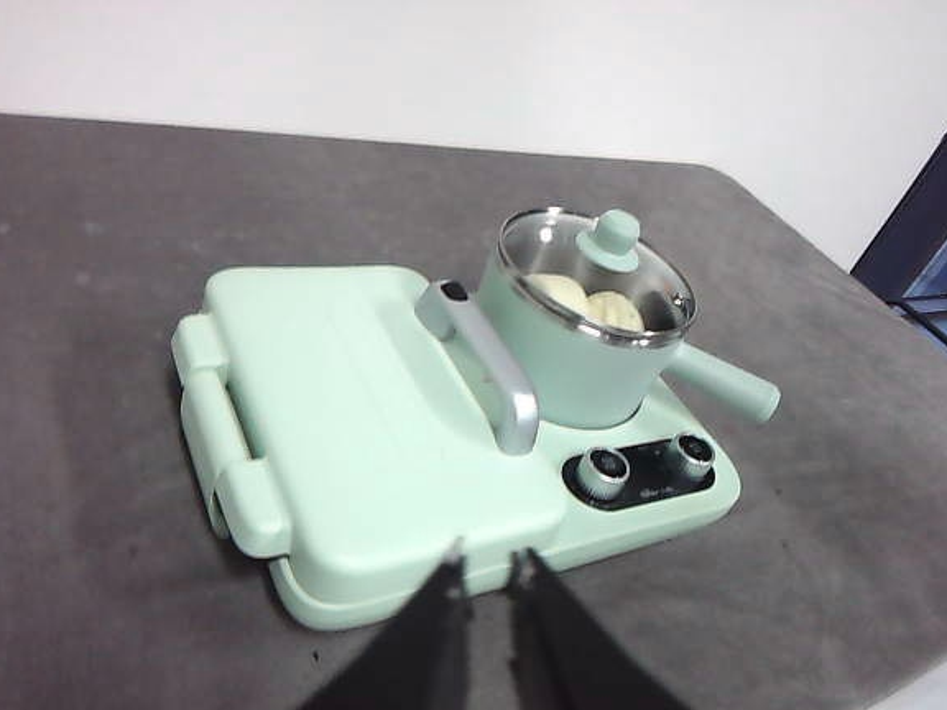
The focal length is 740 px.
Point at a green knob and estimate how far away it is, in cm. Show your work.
Position in the image: (609, 245)
Opposite edges: (576, 238), (637, 241)
Apparent size = √((637 − 576)² + (241 − 238)²) = 61 px
Actual size ≈ 4.4 cm
Distance from the camera = focal length × actual size / apparent size = 740 × 4.4 / 61 = 53.4 cm
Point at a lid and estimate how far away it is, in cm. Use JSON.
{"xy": [587, 270], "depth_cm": 52.9}
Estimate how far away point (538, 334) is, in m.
0.504
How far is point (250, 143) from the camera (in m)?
0.803
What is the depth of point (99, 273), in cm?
58.7
